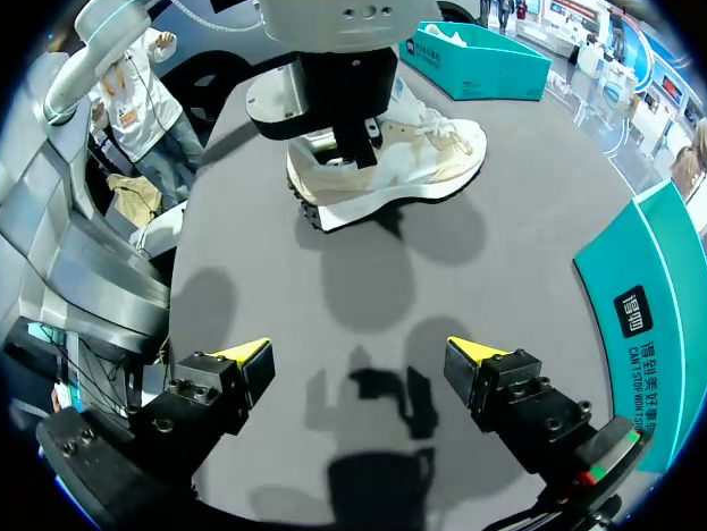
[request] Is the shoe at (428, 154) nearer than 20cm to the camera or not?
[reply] no
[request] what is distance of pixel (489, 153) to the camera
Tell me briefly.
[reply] Along the camera's viewing axis, pixel (489, 153) is 32.8cm out.
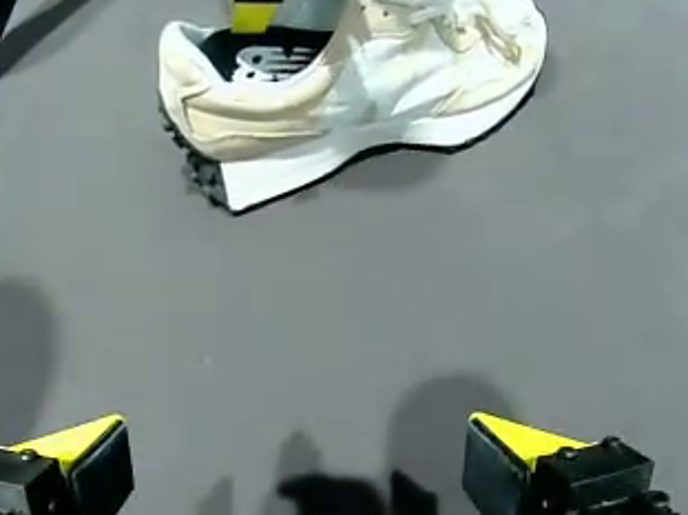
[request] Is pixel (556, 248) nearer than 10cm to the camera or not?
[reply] no
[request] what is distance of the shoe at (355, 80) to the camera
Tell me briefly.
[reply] Along the camera's viewing axis, the shoe at (355, 80) is 25.5cm out.
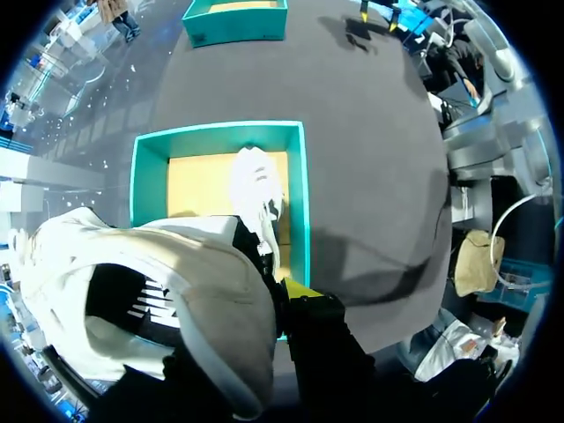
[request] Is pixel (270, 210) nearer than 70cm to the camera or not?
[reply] yes
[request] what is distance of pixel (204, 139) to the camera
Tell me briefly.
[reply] Along the camera's viewing axis, pixel (204, 139) is 30.6cm out.
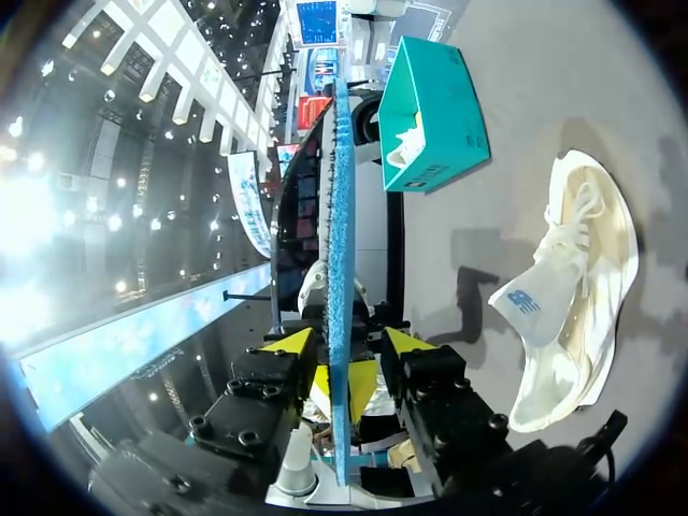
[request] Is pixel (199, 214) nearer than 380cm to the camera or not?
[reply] no
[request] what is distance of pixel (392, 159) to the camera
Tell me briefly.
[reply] Along the camera's viewing axis, pixel (392, 159) is 59.8cm out.
